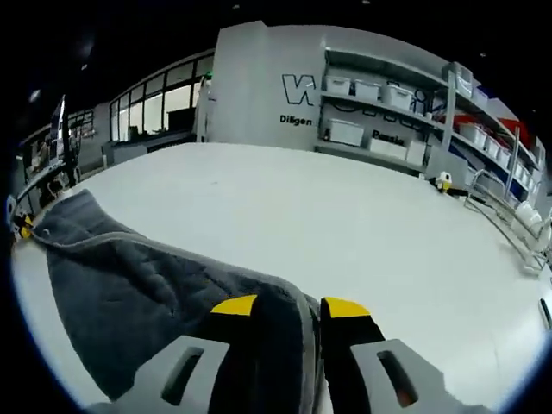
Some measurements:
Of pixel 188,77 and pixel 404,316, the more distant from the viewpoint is pixel 188,77.
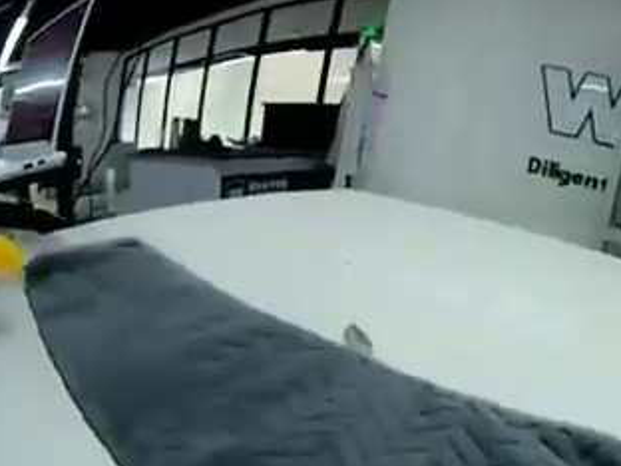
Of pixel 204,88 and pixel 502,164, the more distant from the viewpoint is pixel 204,88.
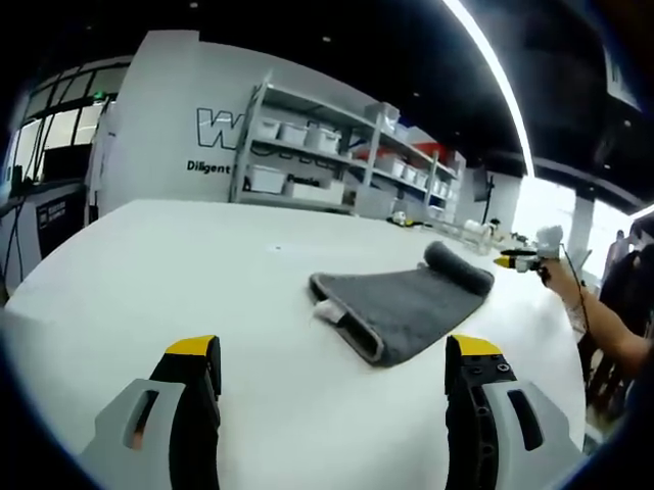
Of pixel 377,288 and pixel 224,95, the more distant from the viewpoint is pixel 224,95.
